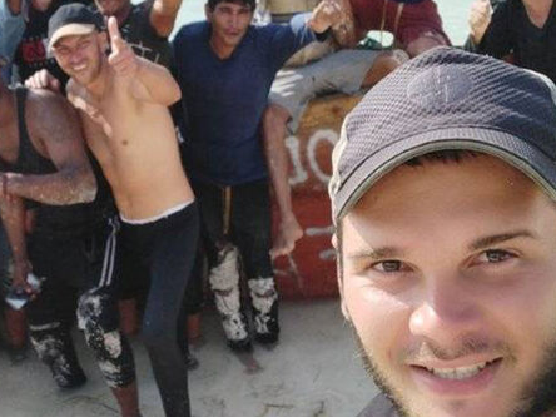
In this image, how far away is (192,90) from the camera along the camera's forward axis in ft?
14.2

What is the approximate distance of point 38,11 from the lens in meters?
4.62

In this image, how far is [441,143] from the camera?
4.01 feet

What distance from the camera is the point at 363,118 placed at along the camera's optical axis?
136 cm

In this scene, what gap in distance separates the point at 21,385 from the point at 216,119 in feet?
6.59

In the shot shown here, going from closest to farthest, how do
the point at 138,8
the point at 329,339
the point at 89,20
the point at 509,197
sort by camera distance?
the point at 509,197 → the point at 89,20 → the point at 138,8 → the point at 329,339

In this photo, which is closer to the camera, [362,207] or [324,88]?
[362,207]

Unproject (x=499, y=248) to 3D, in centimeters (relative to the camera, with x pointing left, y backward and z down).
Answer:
(-31, -124, 6)

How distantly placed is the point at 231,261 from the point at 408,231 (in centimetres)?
350

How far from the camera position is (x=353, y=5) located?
17.7 ft

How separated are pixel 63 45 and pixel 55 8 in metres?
1.16

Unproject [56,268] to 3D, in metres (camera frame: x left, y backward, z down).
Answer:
(1.14, -4.25, 0.31)

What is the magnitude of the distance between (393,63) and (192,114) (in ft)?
4.32

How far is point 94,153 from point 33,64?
0.98m

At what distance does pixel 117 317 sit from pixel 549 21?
2.53 meters

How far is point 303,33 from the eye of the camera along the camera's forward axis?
4.27 metres

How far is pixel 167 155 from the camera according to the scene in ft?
13.2

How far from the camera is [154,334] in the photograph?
12.6ft

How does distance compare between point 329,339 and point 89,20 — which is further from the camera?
point 329,339

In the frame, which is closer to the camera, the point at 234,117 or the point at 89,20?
the point at 89,20

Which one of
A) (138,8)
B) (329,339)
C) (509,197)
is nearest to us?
(509,197)

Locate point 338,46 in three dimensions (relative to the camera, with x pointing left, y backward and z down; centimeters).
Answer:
(-35, -514, -97)

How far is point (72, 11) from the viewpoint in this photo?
3630 millimetres
